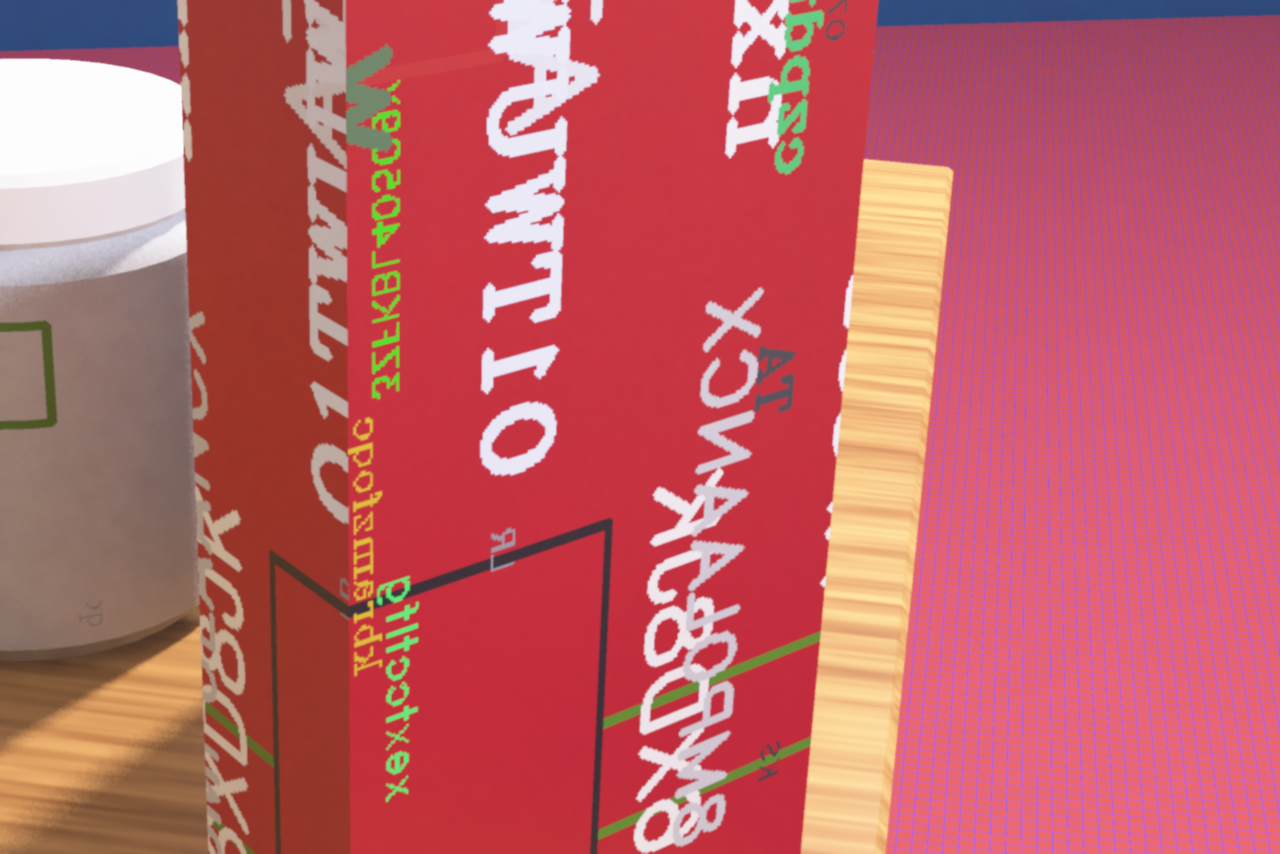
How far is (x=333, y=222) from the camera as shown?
29.5 centimetres

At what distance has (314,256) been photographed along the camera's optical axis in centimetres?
30.1

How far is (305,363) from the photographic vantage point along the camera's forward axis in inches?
12.18

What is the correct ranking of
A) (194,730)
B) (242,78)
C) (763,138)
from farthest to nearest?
(194,730) > (763,138) > (242,78)

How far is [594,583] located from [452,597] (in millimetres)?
26

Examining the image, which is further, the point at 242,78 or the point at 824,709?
the point at 824,709

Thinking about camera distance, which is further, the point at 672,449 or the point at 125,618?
the point at 125,618

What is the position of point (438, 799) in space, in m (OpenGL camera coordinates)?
(-0.029, -0.054, -0.341)

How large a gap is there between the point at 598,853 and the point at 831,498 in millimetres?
66

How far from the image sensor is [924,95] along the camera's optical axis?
3.878 m

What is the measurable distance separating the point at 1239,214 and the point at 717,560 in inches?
125.54

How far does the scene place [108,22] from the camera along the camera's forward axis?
3886 mm

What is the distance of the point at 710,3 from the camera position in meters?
0.320

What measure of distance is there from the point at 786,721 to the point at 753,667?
1.6cm

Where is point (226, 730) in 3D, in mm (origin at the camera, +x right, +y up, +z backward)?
(-62, -45, -354)

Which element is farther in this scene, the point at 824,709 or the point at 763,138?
the point at 824,709

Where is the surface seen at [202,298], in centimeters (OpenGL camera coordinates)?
(-6.0, 1.8, -32.7)

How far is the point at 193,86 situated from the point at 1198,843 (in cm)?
178.4

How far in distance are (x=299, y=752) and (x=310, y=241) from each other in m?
0.079

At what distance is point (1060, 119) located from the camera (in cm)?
379.4

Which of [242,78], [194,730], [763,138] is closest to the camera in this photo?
[242,78]

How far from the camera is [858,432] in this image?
601 millimetres

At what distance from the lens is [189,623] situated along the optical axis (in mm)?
499
